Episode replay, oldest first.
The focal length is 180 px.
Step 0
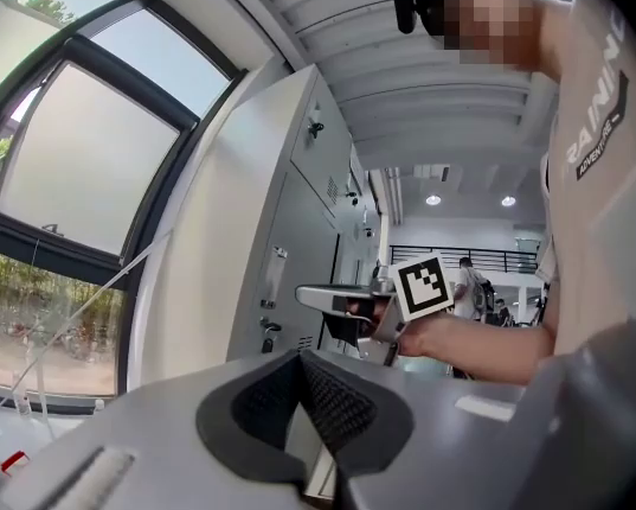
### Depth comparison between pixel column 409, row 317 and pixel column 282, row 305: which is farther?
Pixel column 282, row 305.

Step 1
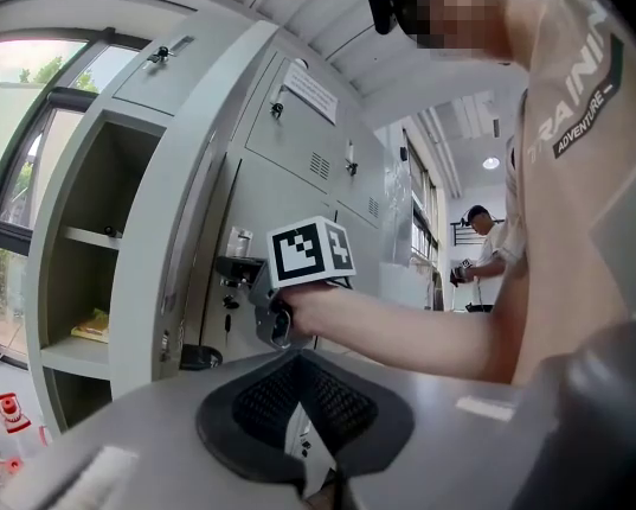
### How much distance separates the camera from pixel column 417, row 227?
143.4 in.

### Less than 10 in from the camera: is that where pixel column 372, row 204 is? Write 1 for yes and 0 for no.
0

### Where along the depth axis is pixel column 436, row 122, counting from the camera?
134.7 in.

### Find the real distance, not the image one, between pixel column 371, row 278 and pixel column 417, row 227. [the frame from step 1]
143.4 in.

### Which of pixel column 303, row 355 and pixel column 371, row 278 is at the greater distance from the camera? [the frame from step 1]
Pixel column 371, row 278.

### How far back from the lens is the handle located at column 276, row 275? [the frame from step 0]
12.1 in.

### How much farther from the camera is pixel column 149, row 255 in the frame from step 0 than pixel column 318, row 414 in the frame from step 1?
17.9 in.

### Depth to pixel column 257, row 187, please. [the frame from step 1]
13.5 in.

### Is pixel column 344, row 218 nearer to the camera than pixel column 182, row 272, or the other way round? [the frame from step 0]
Pixel column 182, row 272.

